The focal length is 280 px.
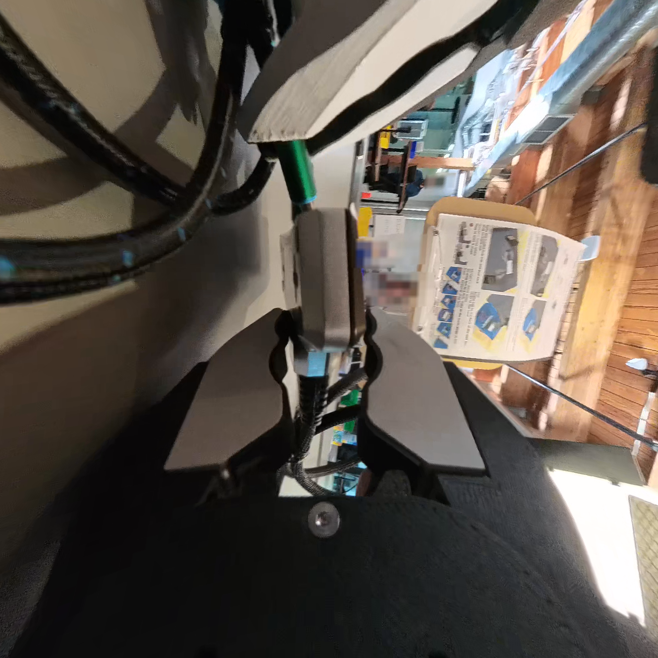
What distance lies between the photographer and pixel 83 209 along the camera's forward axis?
6.1cm

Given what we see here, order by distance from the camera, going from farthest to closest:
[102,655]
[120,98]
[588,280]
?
[588,280] > [120,98] > [102,655]

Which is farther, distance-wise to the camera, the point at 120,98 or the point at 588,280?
the point at 588,280

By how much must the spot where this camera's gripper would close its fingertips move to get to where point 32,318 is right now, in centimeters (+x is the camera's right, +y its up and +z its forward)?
(-5.8, -0.6, -9.0)

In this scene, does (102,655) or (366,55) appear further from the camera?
(366,55)

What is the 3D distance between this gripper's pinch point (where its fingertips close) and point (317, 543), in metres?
0.11

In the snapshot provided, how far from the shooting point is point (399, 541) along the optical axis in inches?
1.85

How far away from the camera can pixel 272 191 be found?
160 mm

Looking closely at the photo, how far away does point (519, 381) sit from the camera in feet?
14.14

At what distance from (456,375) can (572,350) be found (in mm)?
3939

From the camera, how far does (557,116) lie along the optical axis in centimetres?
321.9

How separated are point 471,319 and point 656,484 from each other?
2784 millimetres

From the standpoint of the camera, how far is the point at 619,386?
2.77 metres

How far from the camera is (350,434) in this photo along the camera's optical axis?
7.653 feet

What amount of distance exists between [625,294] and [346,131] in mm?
4108

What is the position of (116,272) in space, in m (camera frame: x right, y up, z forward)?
(-0.042, 0.011, 0.054)

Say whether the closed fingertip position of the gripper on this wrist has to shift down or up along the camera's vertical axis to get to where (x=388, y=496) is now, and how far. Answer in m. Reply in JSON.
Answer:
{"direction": "down", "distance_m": 0.041}

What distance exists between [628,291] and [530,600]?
13.627 feet

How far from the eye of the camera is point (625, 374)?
2.72 metres

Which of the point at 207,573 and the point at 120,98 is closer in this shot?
the point at 207,573

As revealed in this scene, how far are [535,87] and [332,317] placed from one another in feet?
22.40

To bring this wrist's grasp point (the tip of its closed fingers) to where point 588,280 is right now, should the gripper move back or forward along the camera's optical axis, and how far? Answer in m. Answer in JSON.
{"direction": "forward", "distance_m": 2.770}

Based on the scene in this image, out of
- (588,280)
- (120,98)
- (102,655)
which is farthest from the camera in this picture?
(588,280)

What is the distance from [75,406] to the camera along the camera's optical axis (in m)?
0.07

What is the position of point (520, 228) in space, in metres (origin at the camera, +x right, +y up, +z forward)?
(0.383, 0.202, 0.552)

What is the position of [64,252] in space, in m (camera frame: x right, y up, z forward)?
(-0.043, 0.013, 0.045)

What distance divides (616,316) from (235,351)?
412.3 cm
